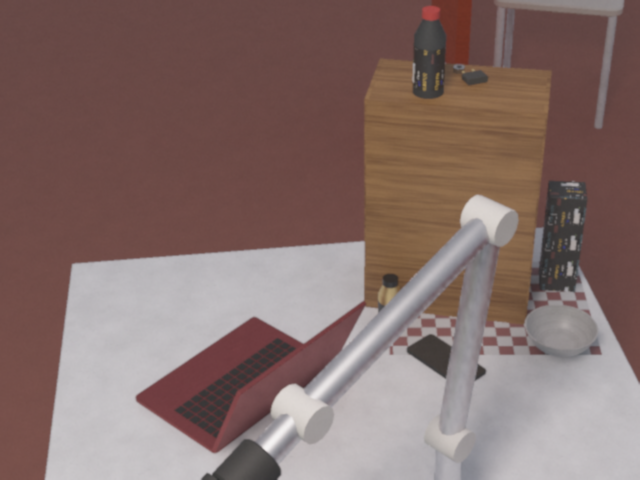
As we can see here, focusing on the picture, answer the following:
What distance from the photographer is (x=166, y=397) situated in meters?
2.020

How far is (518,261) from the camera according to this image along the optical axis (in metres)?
2.111

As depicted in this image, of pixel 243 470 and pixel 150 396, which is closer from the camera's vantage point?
pixel 243 470

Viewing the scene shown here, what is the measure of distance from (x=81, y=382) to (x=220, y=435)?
1.135 feet

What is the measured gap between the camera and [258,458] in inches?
52.28

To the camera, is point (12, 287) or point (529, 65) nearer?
point (12, 287)

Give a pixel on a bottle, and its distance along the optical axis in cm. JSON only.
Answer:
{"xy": [429, 56], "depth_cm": 194.0}

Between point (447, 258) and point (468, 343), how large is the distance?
0.175 m

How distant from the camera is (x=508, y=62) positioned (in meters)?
4.473

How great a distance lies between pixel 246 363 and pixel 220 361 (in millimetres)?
49

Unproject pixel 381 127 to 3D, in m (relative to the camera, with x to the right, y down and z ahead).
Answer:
(0.109, -0.199, 2.012)

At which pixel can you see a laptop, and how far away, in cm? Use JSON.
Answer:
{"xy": [234, 365], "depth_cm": 208.8}

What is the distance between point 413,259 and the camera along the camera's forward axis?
7.076 ft

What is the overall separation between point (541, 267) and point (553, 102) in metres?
2.152

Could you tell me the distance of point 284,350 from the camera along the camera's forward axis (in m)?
2.121

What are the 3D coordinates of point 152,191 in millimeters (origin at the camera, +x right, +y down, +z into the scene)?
(-562, -163, 3813)

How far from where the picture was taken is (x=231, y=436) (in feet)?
6.277

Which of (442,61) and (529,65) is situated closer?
(442,61)

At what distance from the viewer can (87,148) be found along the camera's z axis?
406.4 centimetres
